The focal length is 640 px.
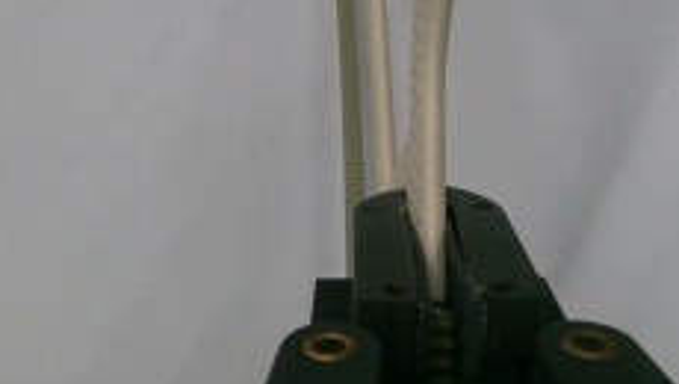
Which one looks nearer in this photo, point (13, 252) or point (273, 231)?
point (273, 231)

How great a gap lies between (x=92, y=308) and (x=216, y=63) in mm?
97

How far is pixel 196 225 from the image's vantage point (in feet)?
0.688

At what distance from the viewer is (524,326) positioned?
70 millimetres

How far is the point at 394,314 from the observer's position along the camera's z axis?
2.98 inches

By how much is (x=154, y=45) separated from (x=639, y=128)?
0.177 metres

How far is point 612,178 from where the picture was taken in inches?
7.16

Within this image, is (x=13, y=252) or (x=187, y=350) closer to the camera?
(x=187, y=350)

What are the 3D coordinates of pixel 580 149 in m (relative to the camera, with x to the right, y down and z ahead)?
(0.072, -0.013, 0.189)

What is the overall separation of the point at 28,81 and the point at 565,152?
0.207m

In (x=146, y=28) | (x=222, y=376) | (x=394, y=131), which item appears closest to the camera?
(x=222, y=376)

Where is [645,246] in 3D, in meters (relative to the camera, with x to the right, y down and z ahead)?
(0.083, 0.015, 0.171)

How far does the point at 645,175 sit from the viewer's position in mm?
180

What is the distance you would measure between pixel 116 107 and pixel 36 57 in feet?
0.170

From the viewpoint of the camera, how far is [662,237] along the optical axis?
0.561ft

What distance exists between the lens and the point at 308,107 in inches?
8.66

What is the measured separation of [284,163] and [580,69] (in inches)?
3.91

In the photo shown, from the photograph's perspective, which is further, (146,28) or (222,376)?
(146,28)

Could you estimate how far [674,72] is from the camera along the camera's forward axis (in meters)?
0.192

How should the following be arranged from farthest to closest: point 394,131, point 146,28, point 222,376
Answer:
1. point 146,28
2. point 394,131
3. point 222,376

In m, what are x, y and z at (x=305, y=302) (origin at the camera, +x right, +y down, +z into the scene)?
(-0.010, 0.032, 0.186)

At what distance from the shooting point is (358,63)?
0.732 feet
